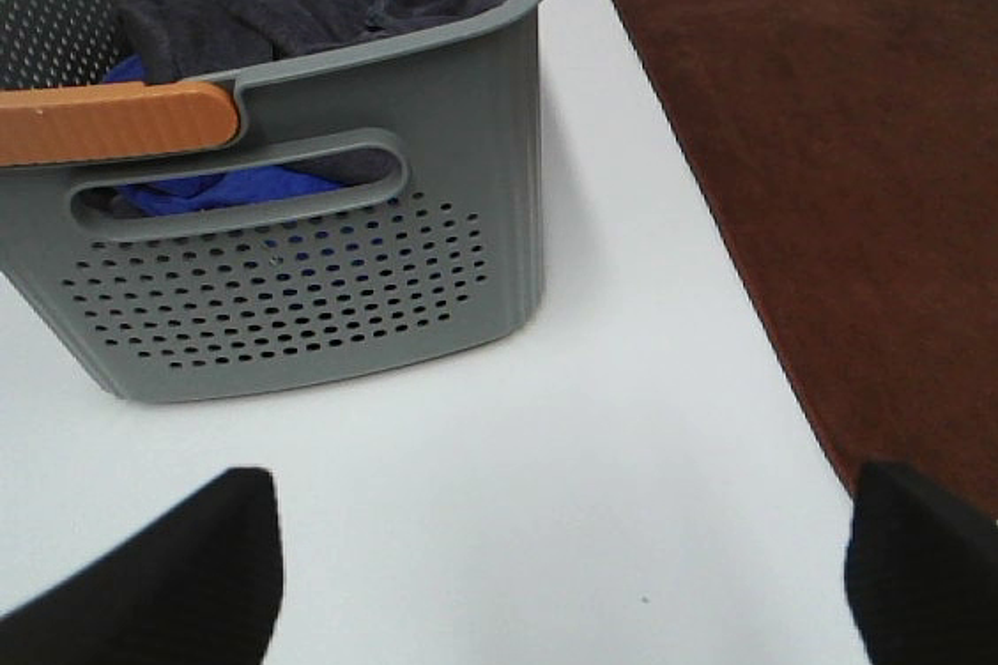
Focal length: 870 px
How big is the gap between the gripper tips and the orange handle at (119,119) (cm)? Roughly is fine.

~23cm

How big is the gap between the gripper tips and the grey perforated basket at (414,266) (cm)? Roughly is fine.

~27cm

